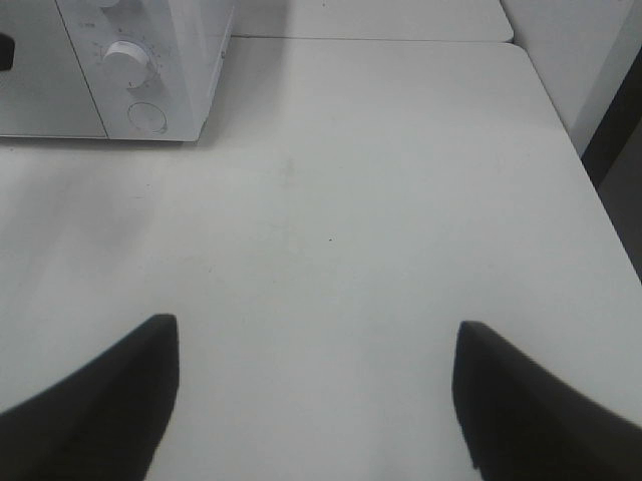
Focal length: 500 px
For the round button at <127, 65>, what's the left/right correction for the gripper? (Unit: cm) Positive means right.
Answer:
-15.7
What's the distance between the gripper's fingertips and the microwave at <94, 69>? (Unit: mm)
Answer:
422
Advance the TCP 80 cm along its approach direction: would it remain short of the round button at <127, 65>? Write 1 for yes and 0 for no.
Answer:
0
